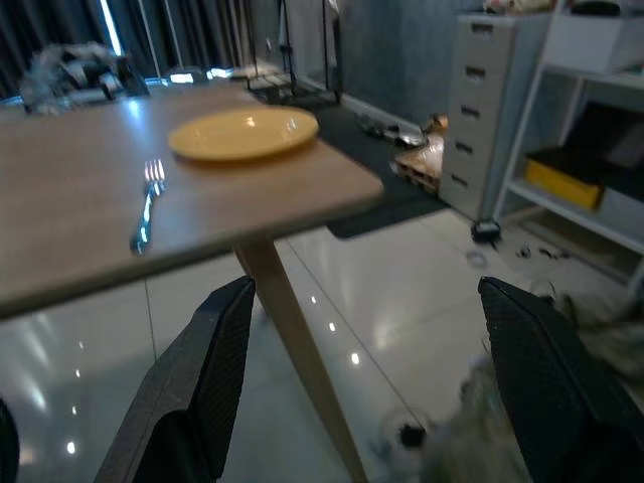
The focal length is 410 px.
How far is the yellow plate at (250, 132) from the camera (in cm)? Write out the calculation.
Real span: about 21.1 cm
Edges: (170, 146), (316, 122)
Span in the image = sqrt((316 - 170)^2 + (146 - 122)^2) = 148 px
Depth = focal length * real span / span in the image = 410 * 21.1 / 148 = 58.5 cm
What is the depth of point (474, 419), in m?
0.56
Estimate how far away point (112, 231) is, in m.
0.41
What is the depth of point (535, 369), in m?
0.08
